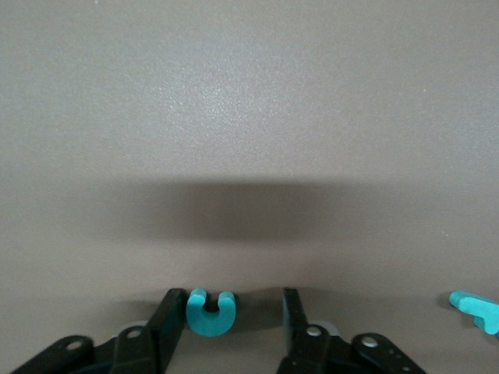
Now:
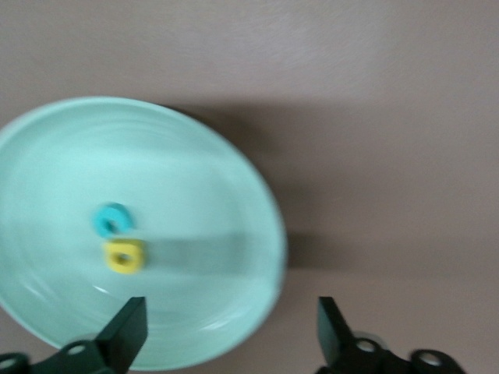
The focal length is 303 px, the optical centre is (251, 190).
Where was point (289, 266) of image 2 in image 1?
out of view
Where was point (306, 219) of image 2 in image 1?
out of view
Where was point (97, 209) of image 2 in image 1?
out of view
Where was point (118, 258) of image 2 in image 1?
out of view
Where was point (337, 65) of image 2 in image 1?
out of view
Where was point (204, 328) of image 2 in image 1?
out of view
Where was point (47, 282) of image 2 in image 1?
out of view
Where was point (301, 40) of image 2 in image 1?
out of view
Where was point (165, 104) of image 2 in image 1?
out of view
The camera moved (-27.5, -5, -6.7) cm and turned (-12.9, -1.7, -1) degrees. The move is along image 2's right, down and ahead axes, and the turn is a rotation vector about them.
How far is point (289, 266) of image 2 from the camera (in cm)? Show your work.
In image 1: out of view, so can't triangulate
Depth: about 22.7 cm
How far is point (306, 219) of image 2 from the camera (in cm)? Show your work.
In image 1: out of view, so can't triangulate
Depth: about 21.3 cm
